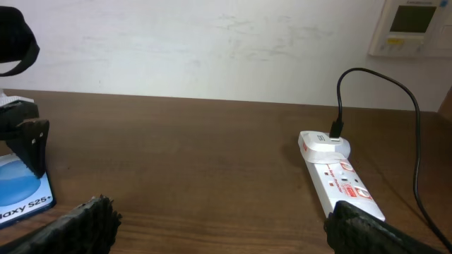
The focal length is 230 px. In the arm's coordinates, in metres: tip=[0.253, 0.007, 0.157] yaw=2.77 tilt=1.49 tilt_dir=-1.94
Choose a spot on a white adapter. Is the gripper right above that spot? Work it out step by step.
White adapter: pixel (340, 186)
Going straight down, the gripper lands: below the picture
Offset right in the picture: about 0.162 m
Offset up in the picture: about 0.167 m
Picture right, in the arm's axes = (cos(yaw), sin(yaw)) = (cos(2.77), sin(2.77)) = (-0.932, 0.363)
Picture up, in the arm's axes = (-sin(yaw), cos(yaw)) = (-0.363, -0.932)
Move = offset right * picture right + offset up * picture up = 0.162 * (-0.932, 0.363) + 0.167 * (-0.363, -0.932) = (-0.212, -0.097) m
New position = tip + move = (0.253, 0.007) + (-0.212, -0.097) = (0.041, -0.090) m
Distance to move = sqrt((-0.212)^2 + (-0.097)^2) = 0.233 m
Lined up (within 0.02 m)? 0.233 >= 0.02, so no
